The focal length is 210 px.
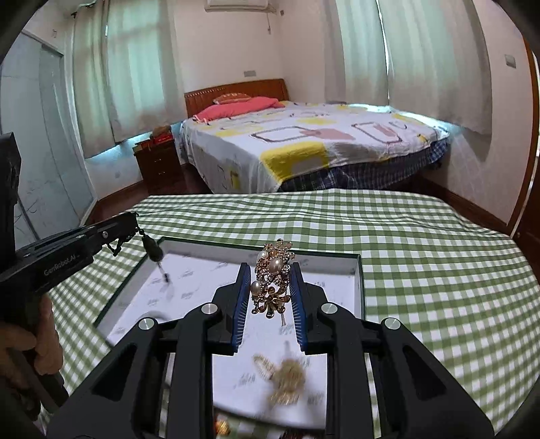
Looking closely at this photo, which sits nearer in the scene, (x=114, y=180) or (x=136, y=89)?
(x=136, y=89)

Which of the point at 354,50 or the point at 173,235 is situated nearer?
the point at 173,235

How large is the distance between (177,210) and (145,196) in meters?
1.799

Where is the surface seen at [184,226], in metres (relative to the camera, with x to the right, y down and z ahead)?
(-0.187, 0.020, 0.427)

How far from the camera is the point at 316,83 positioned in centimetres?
202.4

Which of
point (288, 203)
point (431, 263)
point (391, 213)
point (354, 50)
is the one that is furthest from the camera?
point (354, 50)

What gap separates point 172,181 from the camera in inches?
81.83

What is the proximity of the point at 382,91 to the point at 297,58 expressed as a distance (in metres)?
1.341

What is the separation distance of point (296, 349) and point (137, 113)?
8.347ft

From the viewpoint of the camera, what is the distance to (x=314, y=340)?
6.4 cm

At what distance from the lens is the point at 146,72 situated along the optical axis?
5.238 feet

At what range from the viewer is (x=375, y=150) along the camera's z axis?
720 mm

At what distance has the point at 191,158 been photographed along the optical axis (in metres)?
1.812

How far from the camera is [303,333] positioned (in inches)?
2.73

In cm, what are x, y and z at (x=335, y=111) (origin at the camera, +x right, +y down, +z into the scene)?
(49.6, -80.9, 138.2)

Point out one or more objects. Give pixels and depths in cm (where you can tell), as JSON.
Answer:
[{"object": "tray", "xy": [359, 270], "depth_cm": 23.5}, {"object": "gold chain", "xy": [283, 378]}]

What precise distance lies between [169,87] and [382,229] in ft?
8.150

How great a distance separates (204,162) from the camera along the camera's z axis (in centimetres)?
123.5
